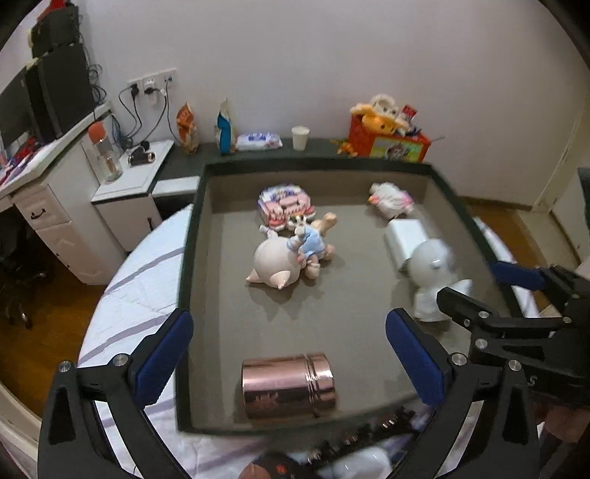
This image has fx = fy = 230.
(1) Compare the depth of the spot at pixel (460, 134) and the spot at pixel (240, 103); which is closer to the camera?
(A) the spot at pixel (460, 134) (B) the spot at pixel (240, 103)
Solution: B
(2) Camera distance of the spot at pixel (315, 55)?
(A) 486 centimeters (B) 73 centimeters (C) 138 centimeters (D) 259 centimeters
Solution: B
(3) Work out how far the spot at pixel (354, 209) is from the camera's viewpoint.
(A) 56 centimeters (B) 26 centimeters
Solution: B
(4) Is the spot at pixel (285, 382) farther from the camera than the spot at pixel (379, 258), or is it the other way around?
(A) the spot at pixel (379, 258) (B) the spot at pixel (285, 382)
Solution: A
